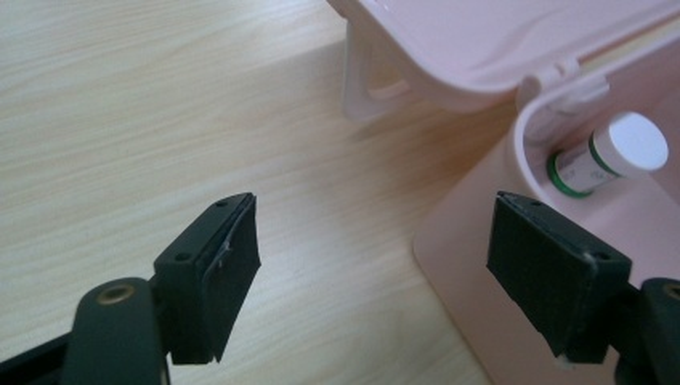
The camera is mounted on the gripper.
In this photo, of the surface at <318, 364> and the surface at <92, 127>, the more distant one is the surface at <92, 127>.
Of the surface at <324, 201> and the surface at <271, 321>, the lower depth value goes to the surface at <271, 321>.
Measured from the camera, the surface at <72, 185> is 21 centimeters away.
The distance from the camera to the surface at <151, 167> comes out to 22 centimeters.
